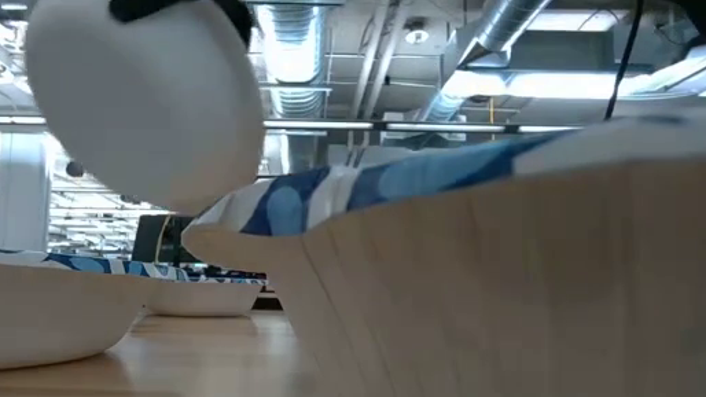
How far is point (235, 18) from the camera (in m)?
0.316
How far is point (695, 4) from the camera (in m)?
0.355
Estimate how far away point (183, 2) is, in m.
0.242
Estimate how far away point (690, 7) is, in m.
0.359
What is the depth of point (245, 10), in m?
0.310
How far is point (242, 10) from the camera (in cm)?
31.0
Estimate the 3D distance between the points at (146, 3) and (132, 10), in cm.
0.8
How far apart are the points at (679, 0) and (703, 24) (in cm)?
2.7
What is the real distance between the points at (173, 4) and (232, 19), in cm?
8.7
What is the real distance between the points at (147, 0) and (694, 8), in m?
0.418
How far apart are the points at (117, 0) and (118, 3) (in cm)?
0.2
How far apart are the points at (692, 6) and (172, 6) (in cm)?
40.4
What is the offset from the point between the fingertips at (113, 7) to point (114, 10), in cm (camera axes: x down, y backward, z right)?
0.2, 0.1, 0.1
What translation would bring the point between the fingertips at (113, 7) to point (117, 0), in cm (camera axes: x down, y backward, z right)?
-0.2, 0.3, 0.4
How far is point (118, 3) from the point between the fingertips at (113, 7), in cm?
0.5
